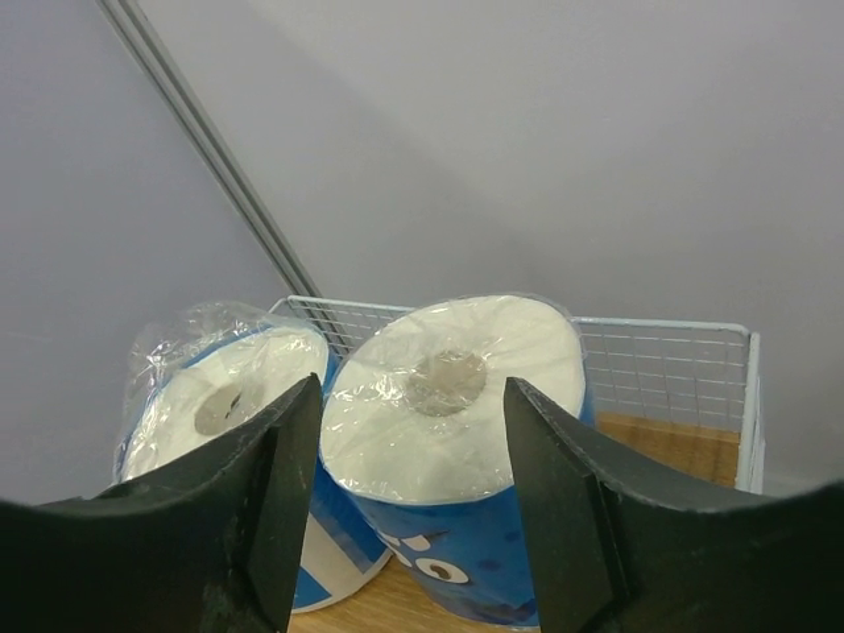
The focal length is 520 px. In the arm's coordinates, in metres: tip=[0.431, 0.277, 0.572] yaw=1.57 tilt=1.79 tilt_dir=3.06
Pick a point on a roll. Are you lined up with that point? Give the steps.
Roll: at (414, 435)
Spot straight below the gripper: (455, 467)
Offset right in the image ≈ -0.014 m
Offset up in the image ≈ 0.016 m
Image right, in the arm's axes = (cos(yaw), sin(yaw)) = (cos(1.57), sin(1.57)) = (0.001, 1.000)
Image up, in the arm's axes = (-sin(yaw), cos(yaw)) = (-1.000, 0.001)
Move = offset right × image right + offset up × image up = -0.014 × (0.001, 1.000) + 0.016 × (-1.000, 0.001) = (-0.016, -0.014) m
Goal = tip + move = (0.431, 0.277) + (-0.016, -0.014) = (0.415, 0.263) m
Length of the move = √((-0.016)² + (-0.014)²) = 0.021 m
Lined up (within 0.02 m)? 0.021 ≥ 0.02, so no
